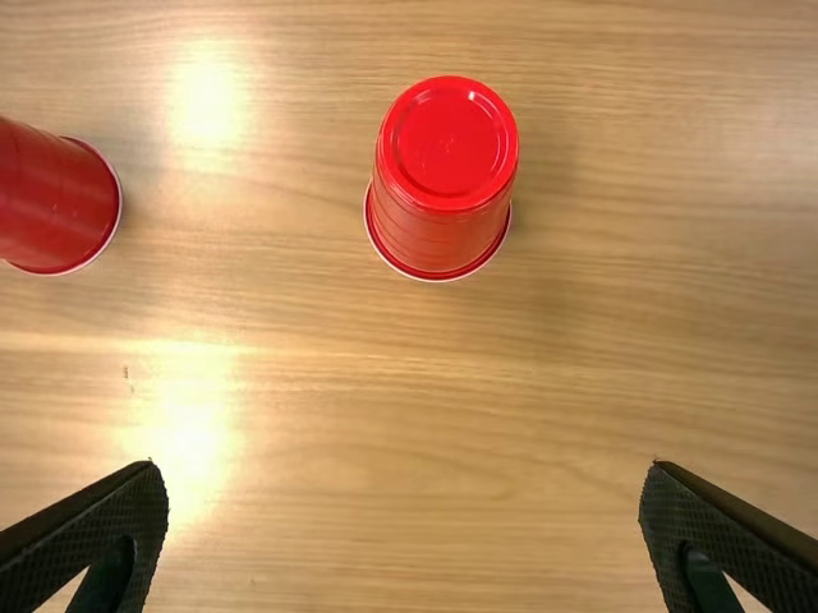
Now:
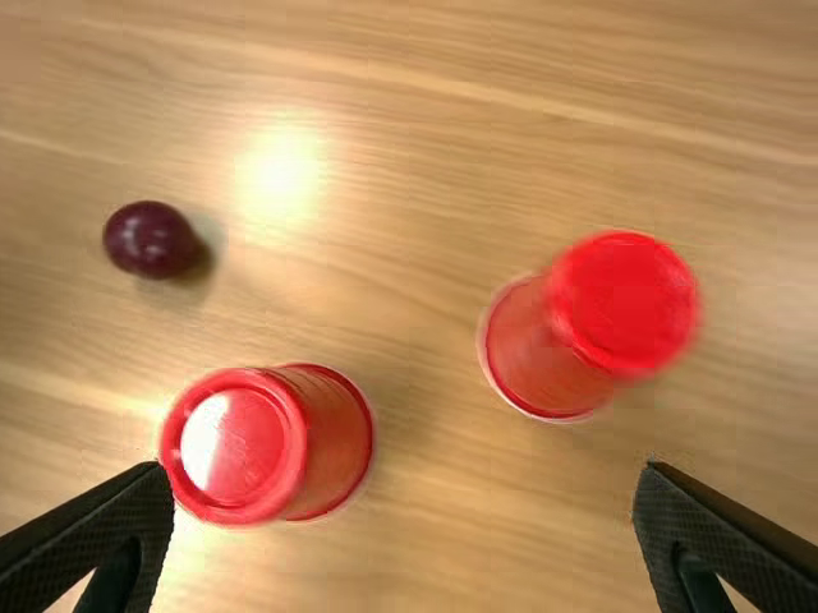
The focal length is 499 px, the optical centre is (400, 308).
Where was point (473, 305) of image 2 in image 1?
[354, 186]
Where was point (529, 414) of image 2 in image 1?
[421, 279]
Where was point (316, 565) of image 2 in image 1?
[251, 447]
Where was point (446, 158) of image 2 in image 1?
[304, 41]
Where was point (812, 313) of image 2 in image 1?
[672, 138]
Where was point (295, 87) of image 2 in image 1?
out of view
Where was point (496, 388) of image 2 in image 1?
[386, 261]
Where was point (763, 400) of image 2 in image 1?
[632, 227]
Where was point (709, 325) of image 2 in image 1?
[579, 165]
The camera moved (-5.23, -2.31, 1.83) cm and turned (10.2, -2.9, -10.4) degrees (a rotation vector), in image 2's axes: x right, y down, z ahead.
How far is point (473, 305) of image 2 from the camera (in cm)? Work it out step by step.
Match in image 1: (354, 186)
Lens distortion: small
Without the rotation = (354, 186) rotated by (-10.2, 2.9, 10.4) degrees = (394, 273)
Disparity in x = 394 - 473 = -79 px
Pixels from centre = 394 - 400 = -6 px
Depth = (focal length * move right - pixels from centre * move ahead) / disparity = (499 * (-5.23) - (-6) * 1.83) / (-79) = (-2609.77 - (-10.98)) / (-79) = -2598.79 / (-79) = 32.9 cm
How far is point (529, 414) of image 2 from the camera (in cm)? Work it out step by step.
Match in image 1: (421, 279)
Lens distortion: small
Without the rotation = (421, 279) rotated by (-10.2, 2.9, 10.4) degrees = (443, 374)
Disparity in x = 443 - 529 = -86 px
Pixels from centre = 443 - 400 = 43 px
Depth = (focal length * move right - pixels from centre * move ahead) / disparity = (499 * (-5.23) - 43 * 1.83) / (-86) = (-2609.77 - 78.69) / (-86) = -2688.46 / (-86) = 31.3 cm
